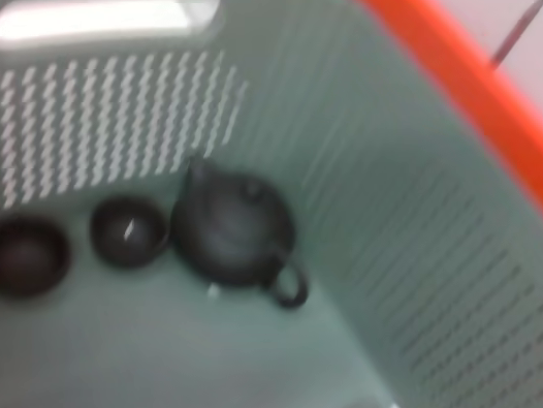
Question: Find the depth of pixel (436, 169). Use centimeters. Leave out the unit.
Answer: 32.6

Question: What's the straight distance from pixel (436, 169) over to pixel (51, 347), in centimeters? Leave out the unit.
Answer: 22.8

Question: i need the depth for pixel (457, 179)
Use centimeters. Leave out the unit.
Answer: 31.6

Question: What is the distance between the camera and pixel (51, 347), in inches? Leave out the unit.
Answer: 13.6

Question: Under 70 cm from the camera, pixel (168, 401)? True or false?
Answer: True.

